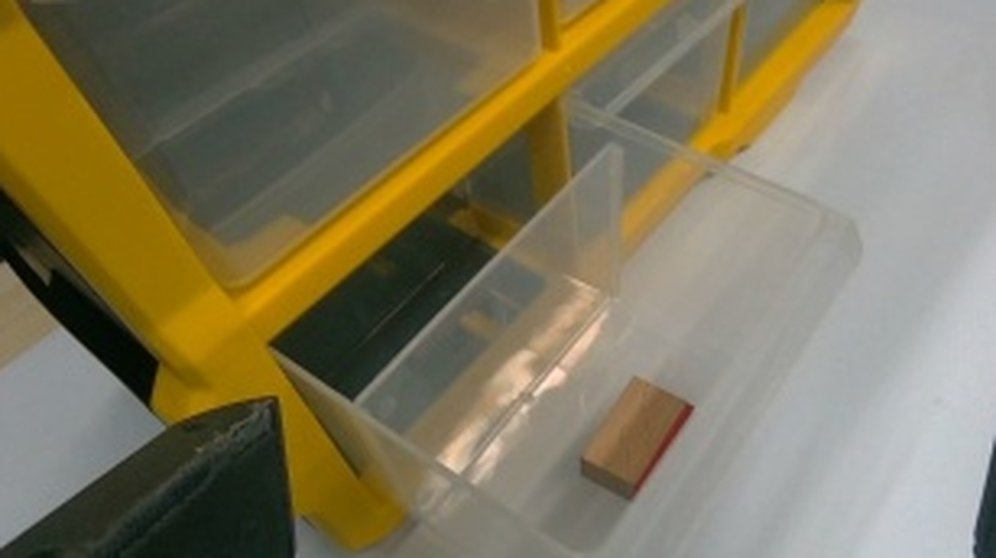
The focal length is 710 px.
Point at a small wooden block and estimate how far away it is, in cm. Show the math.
Pixel: (643, 420)
Opposite edges: (602, 484), (664, 392)
Apparent size = √((664 - 602)² + (484 - 392)²) = 111 px
Actual size ≈ 3.6 cm
Depth = focal length · actual size / apparent size = 710 · 3.6 / 111 = 23.0 cm
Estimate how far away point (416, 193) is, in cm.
18.4
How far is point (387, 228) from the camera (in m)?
0.181
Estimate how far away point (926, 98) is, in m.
0.375
